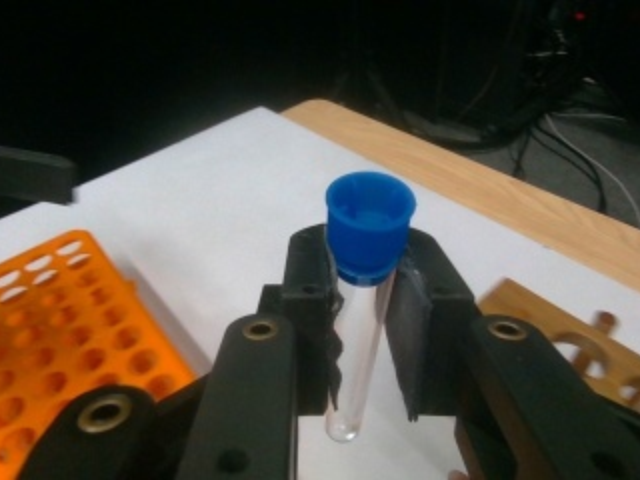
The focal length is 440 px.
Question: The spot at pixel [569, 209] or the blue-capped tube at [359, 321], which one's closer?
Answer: The blue-capped tube at [359, 321] is nearer.

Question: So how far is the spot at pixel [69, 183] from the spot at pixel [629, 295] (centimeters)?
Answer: That's roughly 36.7cm.

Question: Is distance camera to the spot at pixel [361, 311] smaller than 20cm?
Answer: Yes

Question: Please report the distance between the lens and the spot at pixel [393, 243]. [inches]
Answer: Looks like 2.9in.

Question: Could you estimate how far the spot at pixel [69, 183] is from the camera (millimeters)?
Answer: Maybe 226mm.

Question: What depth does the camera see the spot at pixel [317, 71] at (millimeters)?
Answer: Depth: 1530mm.

